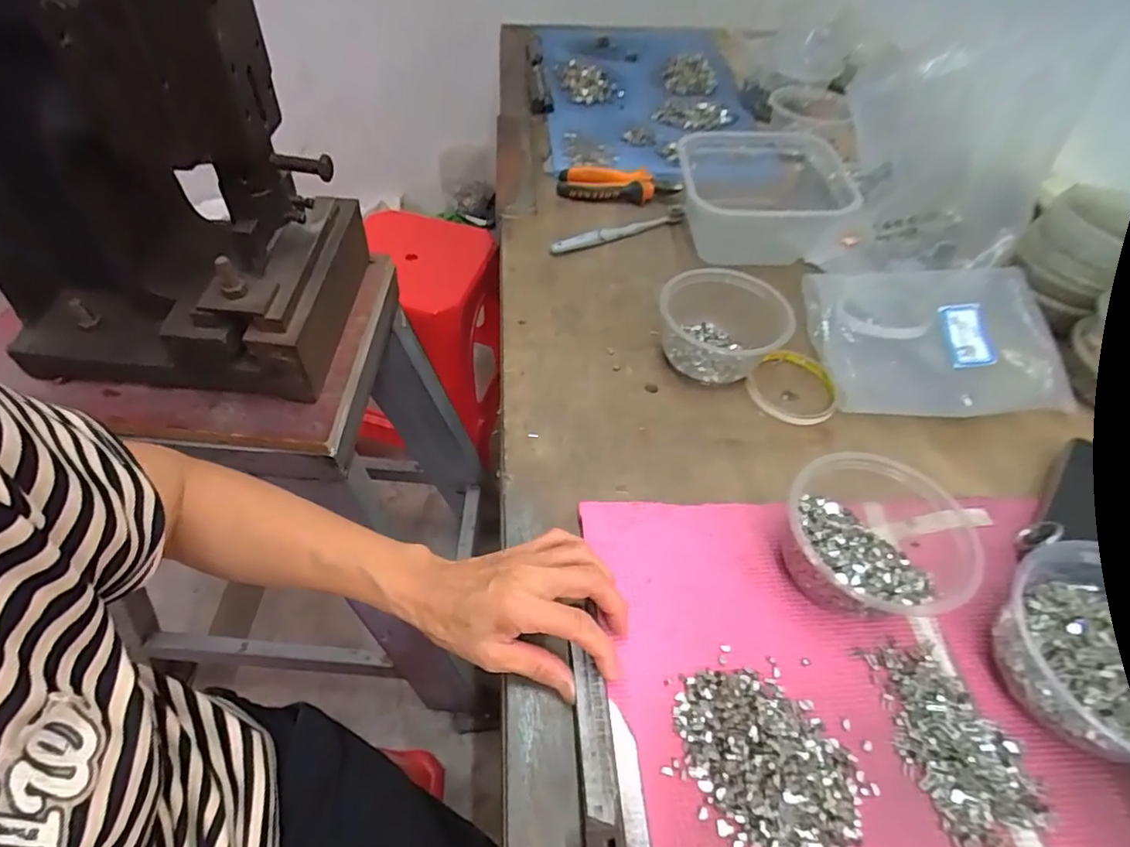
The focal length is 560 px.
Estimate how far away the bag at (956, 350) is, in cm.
53.6
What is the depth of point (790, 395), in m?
0.518
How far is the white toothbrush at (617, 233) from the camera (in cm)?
66.2
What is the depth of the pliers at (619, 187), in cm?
70.8
